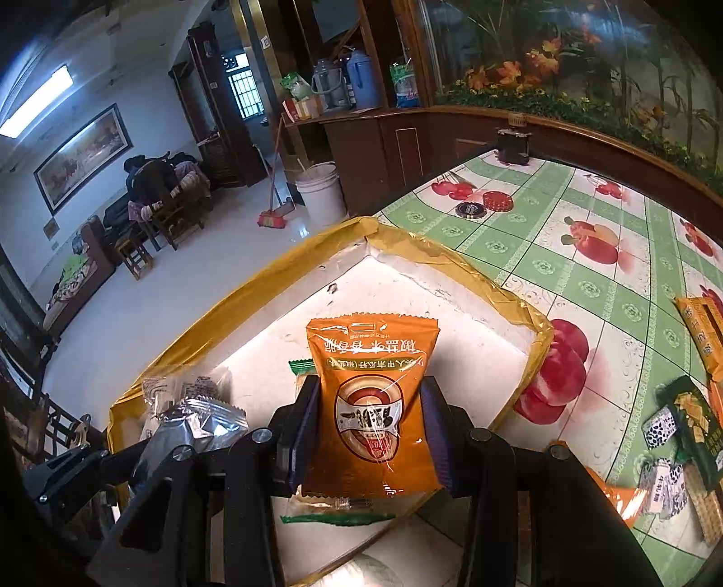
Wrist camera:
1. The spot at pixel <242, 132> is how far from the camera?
It's roughly 271.9 centimetres from the lens.
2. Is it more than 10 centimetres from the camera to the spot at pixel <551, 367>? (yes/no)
yes
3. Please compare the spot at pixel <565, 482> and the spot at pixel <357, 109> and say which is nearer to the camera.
That's the spot at pixel <565, 482>.
